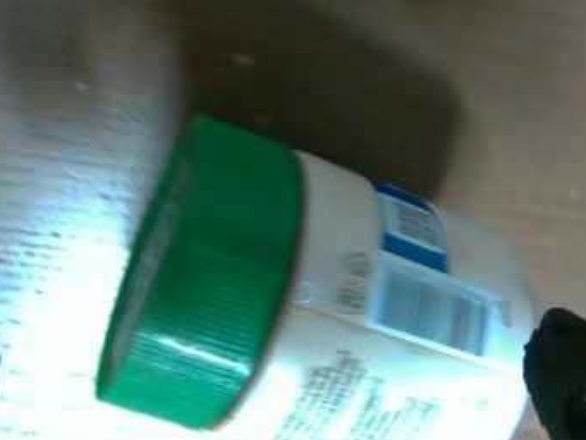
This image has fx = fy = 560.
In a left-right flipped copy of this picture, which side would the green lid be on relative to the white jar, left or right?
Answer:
right
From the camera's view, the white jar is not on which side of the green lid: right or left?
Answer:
left
